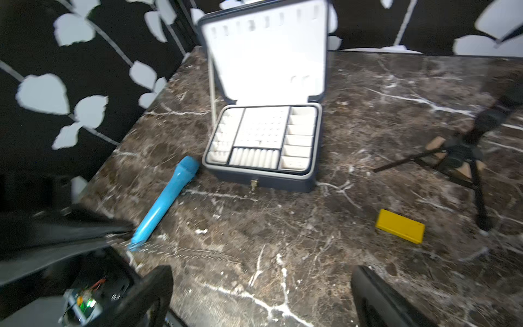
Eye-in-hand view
Width-wise, the yellow block at (400, 225) comes in at 3.2 cm.
The yellow block at (400, 225) sits 29.5 cm from the camera.
In camera coordinates, the blue microphone at (166, 200) has a depth of 43.5 cm.
